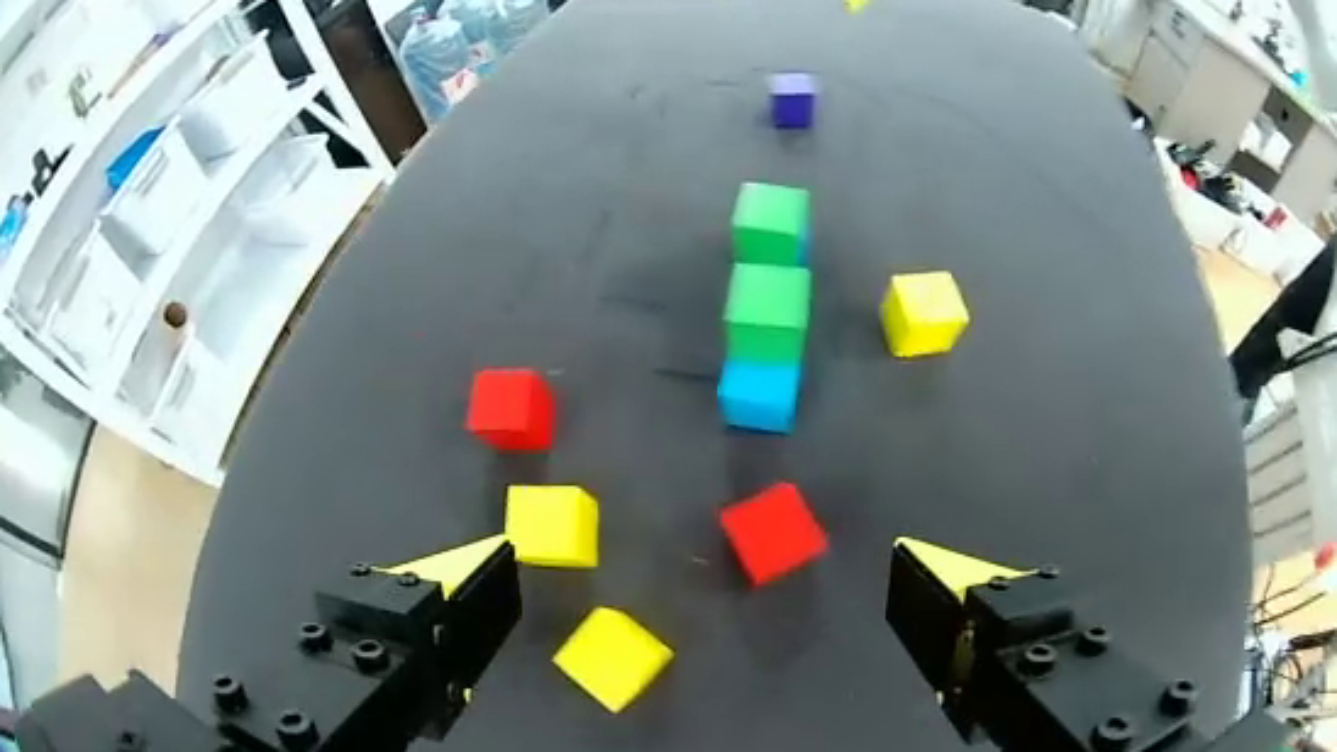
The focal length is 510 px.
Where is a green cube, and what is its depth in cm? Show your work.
Position in the image: (767, 296)
Edges: (767, 267), (767, 362)
Apparent size = 362 − 267 = 95 px
Physical size ≈ 3.9 cm
Distance from the camera = focal length × physical size / apparent size = 510 × 3.9 / 95 = 20.9 cm
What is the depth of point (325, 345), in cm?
28.7
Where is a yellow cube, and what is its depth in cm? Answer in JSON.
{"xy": [611, 653], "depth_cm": 16.6}
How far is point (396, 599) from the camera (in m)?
0.06
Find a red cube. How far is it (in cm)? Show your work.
Position in the image: (772, 531)
Edges: (734, 551), (810, 512)
Apparent size = √((810 − 734)² + (551 − 512)²) = 85 px
Physical size ≈ 3.3 cm
Distance from the camera = focal length × physical size / apparent size = 510 × 3.3 / 85 = 19.8 cm
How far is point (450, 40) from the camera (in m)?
1.52
